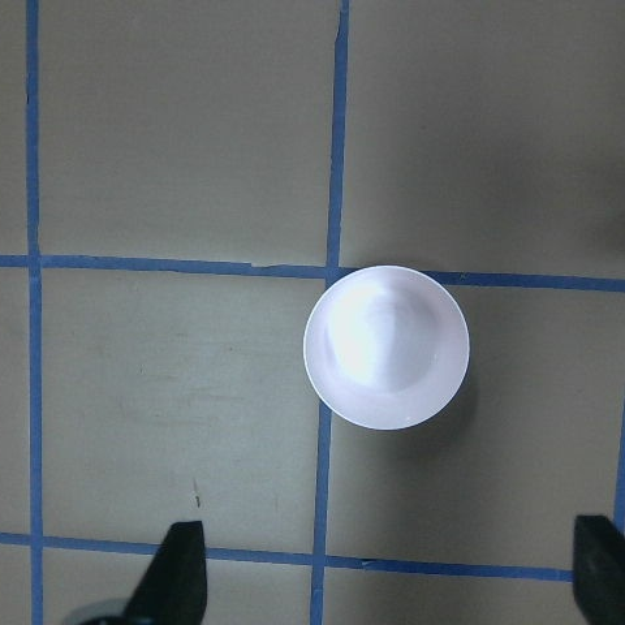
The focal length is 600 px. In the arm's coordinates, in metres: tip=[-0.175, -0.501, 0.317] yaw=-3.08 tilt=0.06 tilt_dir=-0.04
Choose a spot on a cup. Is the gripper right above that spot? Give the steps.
Cup: at (384, 341)
Spot straight below the gripper: (376, 347)
Gap right in the image ≈ 0.006 m
Gap up in the image ≈ 0.005 m
Image right, in the arm's axes = (cos(yaw), sin(yaw)) = (cos(-3.08), sin(-3.08)) = (-0.998, -0.062)
Image up, in the arm's axes = (-sin(yaw), cos(yaw)) = (0.062, -0.998)
Move = gap right × image right + gap up × image up = 0.006 × (-0.998, -0.062) + 0.005 × (0.062, -0.998) = (-0.006, -0.005) m
Goal = tip + move = (-0.175, -0.501) + (-0.006, -0.005) = (-0.181, -0.506) m
Distance to move = √((-0.006)² + (-0.005)²) = 0.008 m
Lined up (within 0.02 m)? 0.008 < 0.02, so yes
